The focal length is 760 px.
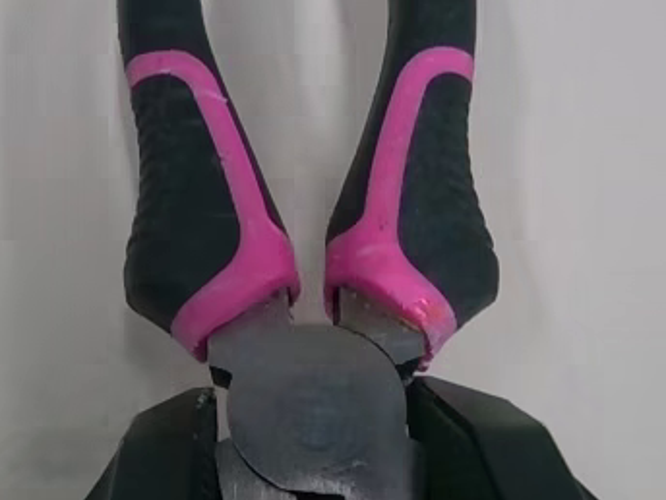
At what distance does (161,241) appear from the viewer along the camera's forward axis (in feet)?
0.311

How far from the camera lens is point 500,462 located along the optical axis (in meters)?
0.069

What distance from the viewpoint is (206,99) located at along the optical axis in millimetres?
103

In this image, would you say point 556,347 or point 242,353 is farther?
point 556,347

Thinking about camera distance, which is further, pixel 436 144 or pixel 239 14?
pixel 239 14

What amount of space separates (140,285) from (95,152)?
5.3 centimetres

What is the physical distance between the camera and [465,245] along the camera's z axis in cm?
9.8

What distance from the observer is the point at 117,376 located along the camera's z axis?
0.121 meters

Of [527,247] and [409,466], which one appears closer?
[409,466]

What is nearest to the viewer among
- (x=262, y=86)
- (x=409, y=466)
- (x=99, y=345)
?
(x=409, y=466)

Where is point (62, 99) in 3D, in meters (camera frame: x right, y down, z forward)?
(-0.051, -0.028, 0.143)

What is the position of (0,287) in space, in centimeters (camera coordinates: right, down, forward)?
(-5.7, 0.6, 12.4)

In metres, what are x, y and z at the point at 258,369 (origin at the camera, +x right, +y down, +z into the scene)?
(-0.008, 0.014, 0.085)

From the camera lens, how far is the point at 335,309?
0.098 m

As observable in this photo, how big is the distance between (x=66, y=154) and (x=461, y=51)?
0.072 meters

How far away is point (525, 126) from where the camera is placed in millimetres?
147

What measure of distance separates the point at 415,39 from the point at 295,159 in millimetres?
38

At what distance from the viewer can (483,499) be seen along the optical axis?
0.067m

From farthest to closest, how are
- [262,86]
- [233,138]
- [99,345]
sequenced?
[262,86]
[99,345]
[233,138]

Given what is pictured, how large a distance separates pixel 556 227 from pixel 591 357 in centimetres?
2.3

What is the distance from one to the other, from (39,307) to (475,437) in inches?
3.22

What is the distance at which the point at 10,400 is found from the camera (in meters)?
0.116
